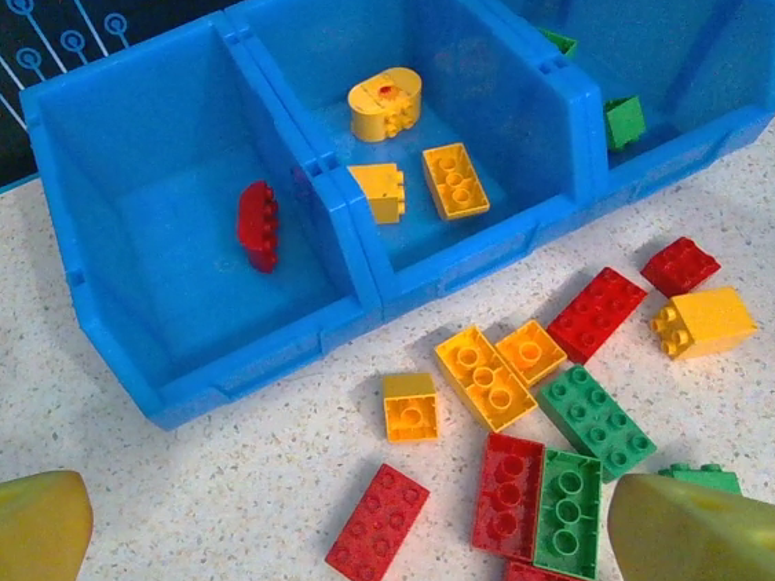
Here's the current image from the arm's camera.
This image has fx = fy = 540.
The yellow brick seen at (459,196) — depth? 39.4 cm
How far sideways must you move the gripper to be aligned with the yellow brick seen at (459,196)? right 8.1 cm
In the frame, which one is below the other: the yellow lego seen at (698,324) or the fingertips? the fingertips
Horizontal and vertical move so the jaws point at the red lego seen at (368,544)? right 1.3 cm / down 17.9 cm
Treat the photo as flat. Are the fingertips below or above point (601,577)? above
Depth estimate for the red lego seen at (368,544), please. 29.6 cm
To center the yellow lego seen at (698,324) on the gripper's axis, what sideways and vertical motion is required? right 21.1 cm / down 8.2 cm
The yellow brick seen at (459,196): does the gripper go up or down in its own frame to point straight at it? down
